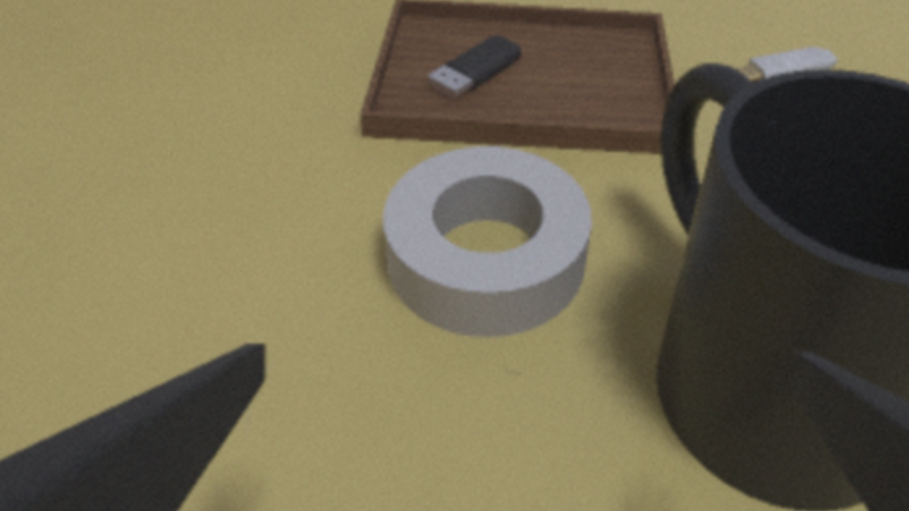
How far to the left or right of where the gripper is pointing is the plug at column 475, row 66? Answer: 21 mm to the left.
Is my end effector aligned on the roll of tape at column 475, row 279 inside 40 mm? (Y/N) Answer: Y.
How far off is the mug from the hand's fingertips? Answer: 52 mm.
